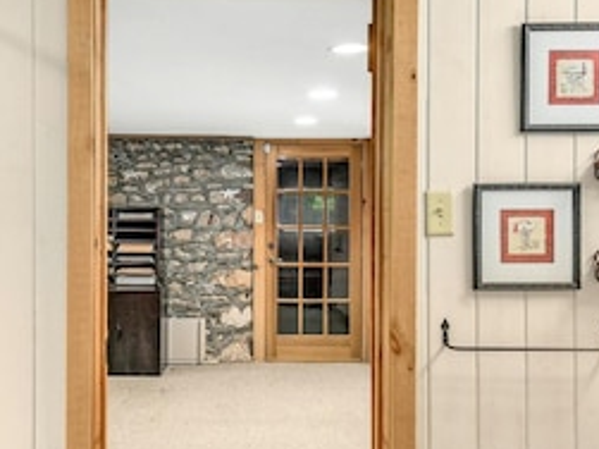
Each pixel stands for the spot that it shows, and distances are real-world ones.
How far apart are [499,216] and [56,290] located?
120 cm

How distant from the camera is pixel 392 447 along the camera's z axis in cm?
211

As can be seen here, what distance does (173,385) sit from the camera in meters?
6.83

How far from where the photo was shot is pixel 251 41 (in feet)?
13.9

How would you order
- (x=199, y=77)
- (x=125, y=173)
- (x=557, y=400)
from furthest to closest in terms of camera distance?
1. (x=125, y=173)
2. (x=199, y=77)
3. (x=557, y=400)

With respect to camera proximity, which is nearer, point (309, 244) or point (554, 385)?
point (554, 385)

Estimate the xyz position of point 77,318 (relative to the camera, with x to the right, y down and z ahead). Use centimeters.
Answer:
(-58, 25, 215)

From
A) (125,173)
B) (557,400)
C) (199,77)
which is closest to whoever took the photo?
(557,400)

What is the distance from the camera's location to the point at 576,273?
7.08 feet

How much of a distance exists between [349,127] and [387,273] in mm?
5225

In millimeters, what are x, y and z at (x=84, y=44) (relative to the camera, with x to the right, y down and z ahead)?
(-560, -465, 2206)

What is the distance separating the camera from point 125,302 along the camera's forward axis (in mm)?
7380

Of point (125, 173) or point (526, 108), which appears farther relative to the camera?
point (125, 173)

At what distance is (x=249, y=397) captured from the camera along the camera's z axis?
6297 millimetres

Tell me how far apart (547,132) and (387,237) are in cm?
51

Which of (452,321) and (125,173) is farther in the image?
(125,173)

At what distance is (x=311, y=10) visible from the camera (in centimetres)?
365

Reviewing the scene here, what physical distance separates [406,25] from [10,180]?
112 cm

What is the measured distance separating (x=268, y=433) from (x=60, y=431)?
317 centimetres

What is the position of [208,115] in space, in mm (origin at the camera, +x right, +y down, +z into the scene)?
(-722, -855, 6678)

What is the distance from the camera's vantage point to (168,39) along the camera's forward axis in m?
4.23

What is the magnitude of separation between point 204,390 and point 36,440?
449 cm

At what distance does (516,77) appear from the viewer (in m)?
2.20
